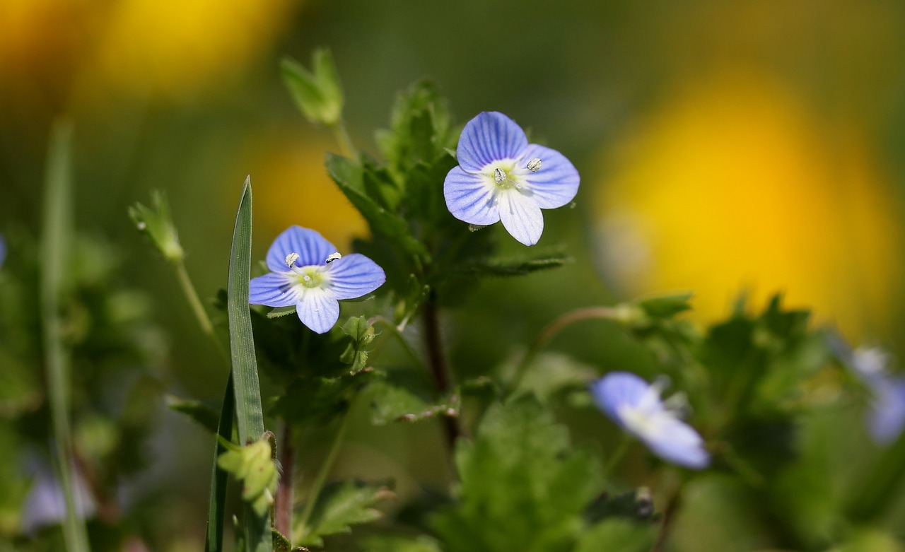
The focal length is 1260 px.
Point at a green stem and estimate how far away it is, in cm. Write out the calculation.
Position in the image: (322, 475)
Edges: (296, 539), (348, 413)
Size in pixels = √((348 − 296)² + (539 − 413)²) = 136 px
Physical size ≈ 1.1 cm
Distance = focal length × physical size ÷ size in pixels = 1260 × 1.1 ÷ 136 = 10.2 cm
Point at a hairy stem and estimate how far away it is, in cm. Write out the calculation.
Position in the image: (440, 367)
Edges: (427, 301), (451, 449)
Size in pixels = √((451 − 427)² + (449 − 301)²) = 150 px
Physical size ≈ 1.3 cm
Distance = focal length × physical size ÷ size in pixels = 1260 × 1.3 ÷ 150 = 10.9 cm
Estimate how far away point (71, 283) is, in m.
0.126
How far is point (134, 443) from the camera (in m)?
0.128
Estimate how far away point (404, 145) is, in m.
0.104
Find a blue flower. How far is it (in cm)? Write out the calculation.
Position in the image: (312, 277)
Edges: (252, 278), (384, 280)
Size in pixels = √((384 − 252)² + (280 − 278)²) = 132 px
Physical size ≈ 1.0 cm
Distance = focal length × physical size ÷ size in pixels = 1260 × 1.0 ÷ 132 = 9.5 cm
